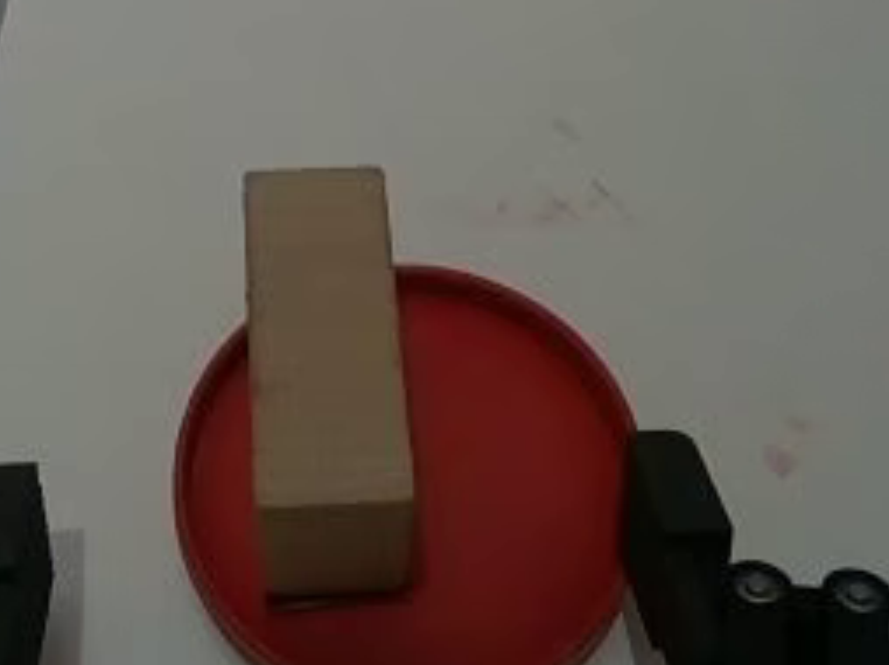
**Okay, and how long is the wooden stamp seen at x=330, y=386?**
My estimate is 0.057 m.

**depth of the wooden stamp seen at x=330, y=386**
0.172 m.

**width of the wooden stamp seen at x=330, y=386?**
Roughly 0.019 m.

